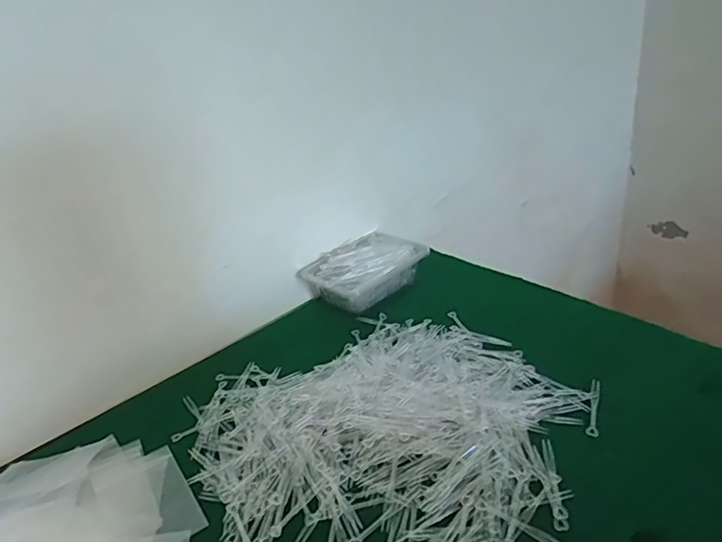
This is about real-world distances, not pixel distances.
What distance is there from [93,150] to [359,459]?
0.66 metres

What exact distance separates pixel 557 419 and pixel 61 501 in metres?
0.52

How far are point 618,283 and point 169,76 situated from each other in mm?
1379

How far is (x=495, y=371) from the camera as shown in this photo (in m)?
0.63

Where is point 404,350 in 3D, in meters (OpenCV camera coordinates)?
(0.056, 0.101, 0.671)

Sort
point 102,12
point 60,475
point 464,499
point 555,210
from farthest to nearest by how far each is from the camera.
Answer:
point 555,210, point 102,12, point 60,475, point 464,499

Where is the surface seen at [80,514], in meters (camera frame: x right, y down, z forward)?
(-0.274, 0.238, 0.520)

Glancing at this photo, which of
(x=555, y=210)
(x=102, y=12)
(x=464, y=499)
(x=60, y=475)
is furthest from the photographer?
(x=555, y=210)

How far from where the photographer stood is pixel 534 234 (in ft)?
4.18

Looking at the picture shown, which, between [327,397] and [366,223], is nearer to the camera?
[327,397]

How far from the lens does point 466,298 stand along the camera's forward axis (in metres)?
0.78

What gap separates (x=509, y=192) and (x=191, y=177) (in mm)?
661

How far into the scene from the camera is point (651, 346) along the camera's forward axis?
61.9 centimetres

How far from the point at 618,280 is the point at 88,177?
1.45 metres

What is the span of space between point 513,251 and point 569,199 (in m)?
0.17

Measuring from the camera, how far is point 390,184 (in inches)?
36.28

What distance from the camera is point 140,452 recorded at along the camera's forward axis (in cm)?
59.8

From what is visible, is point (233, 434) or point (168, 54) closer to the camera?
point (233, 434)

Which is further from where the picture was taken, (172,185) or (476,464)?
(172,185)

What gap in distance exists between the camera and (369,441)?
55.7cm

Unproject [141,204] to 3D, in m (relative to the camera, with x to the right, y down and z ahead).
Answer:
(-0.366, -0.111, 0.889)

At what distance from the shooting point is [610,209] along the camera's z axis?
1408 mm

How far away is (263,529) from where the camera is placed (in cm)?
49.8
